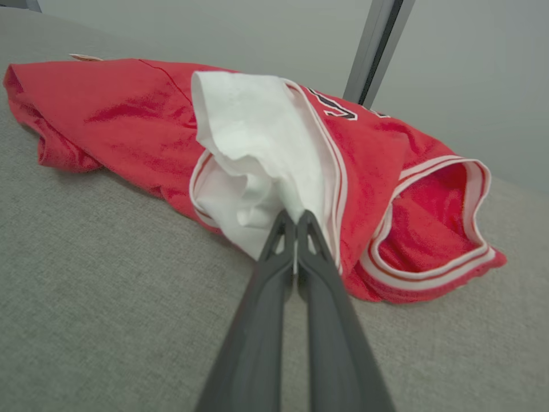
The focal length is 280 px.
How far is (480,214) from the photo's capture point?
0.234 meters

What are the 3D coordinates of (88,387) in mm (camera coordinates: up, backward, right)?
(-80, -128, -82)

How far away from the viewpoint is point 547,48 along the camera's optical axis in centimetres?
37.5

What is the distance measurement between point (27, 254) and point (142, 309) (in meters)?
0.076

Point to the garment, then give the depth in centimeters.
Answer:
[123, 114], 20.7 centimeters

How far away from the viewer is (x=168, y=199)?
0.191 m

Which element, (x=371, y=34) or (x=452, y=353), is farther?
(x=371, y=34)

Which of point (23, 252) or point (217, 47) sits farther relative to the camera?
point (217, 47)

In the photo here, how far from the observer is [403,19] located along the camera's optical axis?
44.8 centimetres

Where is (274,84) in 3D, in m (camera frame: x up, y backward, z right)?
(0.062, -0.143, 0.000)

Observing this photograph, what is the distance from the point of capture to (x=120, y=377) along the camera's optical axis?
0.131 meters

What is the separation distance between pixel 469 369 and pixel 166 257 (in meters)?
0.184

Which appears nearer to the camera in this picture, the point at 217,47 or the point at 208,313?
the point at 208,313

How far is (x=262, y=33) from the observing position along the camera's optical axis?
578 millimetres

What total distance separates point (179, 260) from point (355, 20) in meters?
0.520

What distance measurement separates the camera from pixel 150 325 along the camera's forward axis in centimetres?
14.5

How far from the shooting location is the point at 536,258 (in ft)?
0.680

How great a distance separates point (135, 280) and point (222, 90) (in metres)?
0.110
